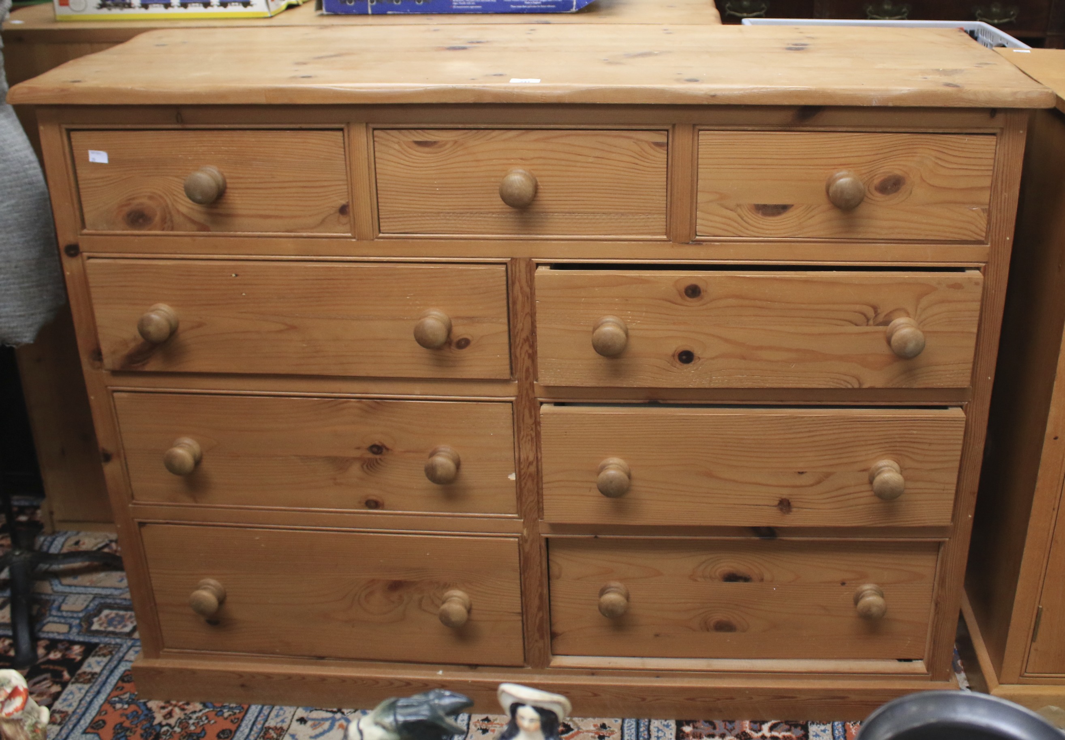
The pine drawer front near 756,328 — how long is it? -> I make the pine drawer front near 756,328 about 1.9 ft.
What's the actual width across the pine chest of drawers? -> Close to 4.1 ft.
